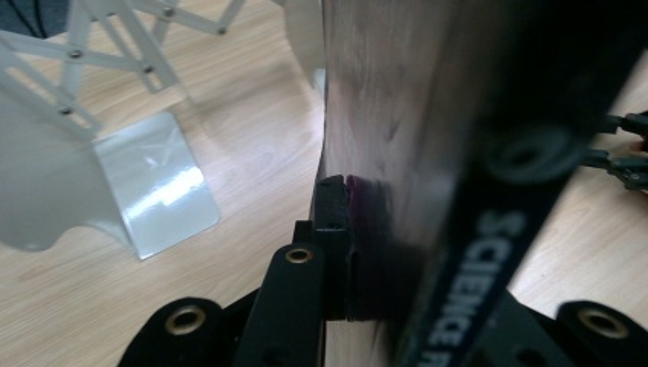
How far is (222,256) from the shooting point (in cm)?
32.3

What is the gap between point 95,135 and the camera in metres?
0.336

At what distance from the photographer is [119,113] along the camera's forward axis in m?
0.350

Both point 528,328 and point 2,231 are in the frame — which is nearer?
point 528,328

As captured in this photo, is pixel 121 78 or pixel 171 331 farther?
pixel 121 78

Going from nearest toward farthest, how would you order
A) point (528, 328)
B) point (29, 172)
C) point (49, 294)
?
point (528, 328) → point (49, 294) → point (29, 172)

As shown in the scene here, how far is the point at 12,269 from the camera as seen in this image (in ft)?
0.994

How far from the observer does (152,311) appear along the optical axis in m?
0.305

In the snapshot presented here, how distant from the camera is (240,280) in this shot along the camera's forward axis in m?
0.318

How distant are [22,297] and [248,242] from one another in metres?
0.205

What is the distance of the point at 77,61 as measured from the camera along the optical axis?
0.258 meters

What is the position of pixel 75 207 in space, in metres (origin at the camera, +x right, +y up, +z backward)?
(-0.243, -0.022, -0.322)

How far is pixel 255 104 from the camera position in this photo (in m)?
0.367

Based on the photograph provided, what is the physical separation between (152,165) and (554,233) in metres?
0.433

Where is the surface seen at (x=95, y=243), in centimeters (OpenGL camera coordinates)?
(-21.9, -5.7, -31.5)

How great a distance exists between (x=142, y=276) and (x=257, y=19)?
31.1 cm

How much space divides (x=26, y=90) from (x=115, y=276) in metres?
0.171
